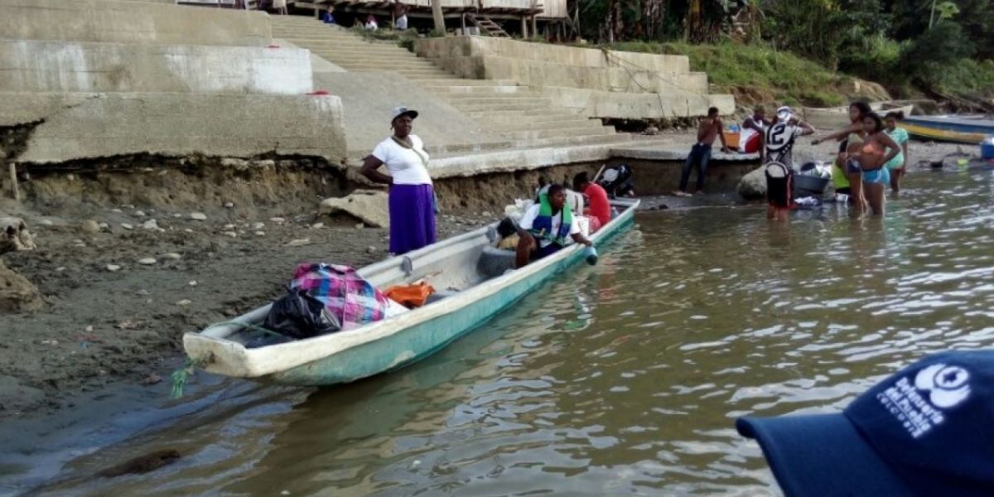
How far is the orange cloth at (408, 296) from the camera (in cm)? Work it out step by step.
Edge pixels: (387, 297), (434, 289)
Real span: about 35.8 cm
Span in pixels = sqrt((434 - 387)^2 + (297 - 289)^2) = 48 px
Focal length: about 840 px
Distance = focal length * real span / span in pixels = 840 * 35.8 / 48 = 626.5 cm
